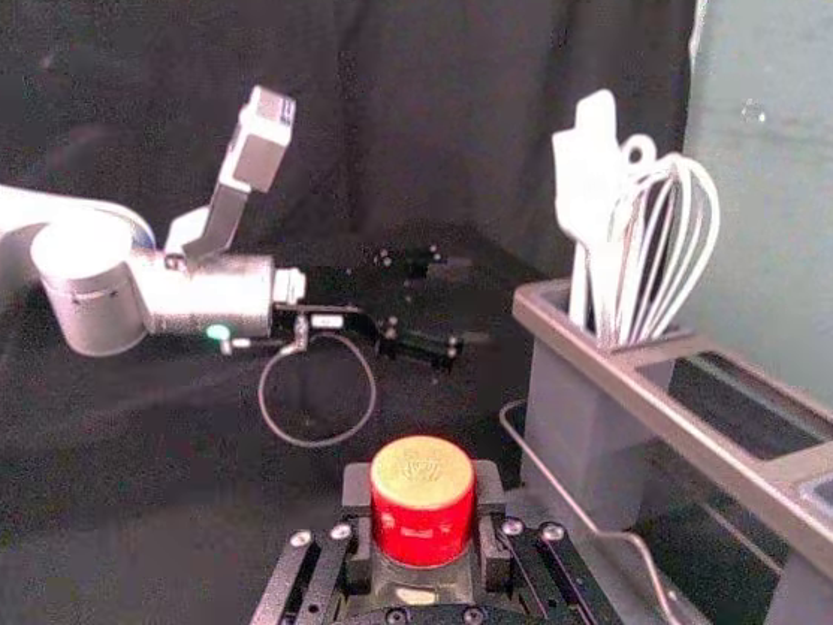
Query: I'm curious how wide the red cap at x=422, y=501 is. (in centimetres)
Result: 2.5 cm, roughly.
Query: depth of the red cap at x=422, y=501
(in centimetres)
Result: Its depth is about 13.4 cm.
